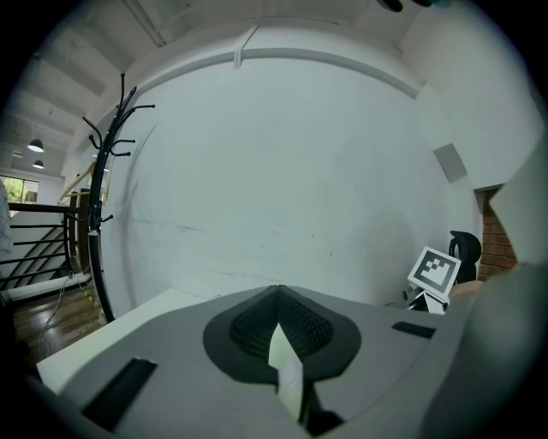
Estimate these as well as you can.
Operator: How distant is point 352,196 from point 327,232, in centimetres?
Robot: 17.2 centimetres
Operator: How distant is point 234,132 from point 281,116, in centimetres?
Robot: 21.5 centimetres
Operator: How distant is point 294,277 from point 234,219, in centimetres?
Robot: 30.8 centimetres
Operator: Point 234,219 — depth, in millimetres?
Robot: 469 millimetres
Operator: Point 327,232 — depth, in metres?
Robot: 0.453 metres
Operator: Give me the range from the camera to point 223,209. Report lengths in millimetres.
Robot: 472 millimetres
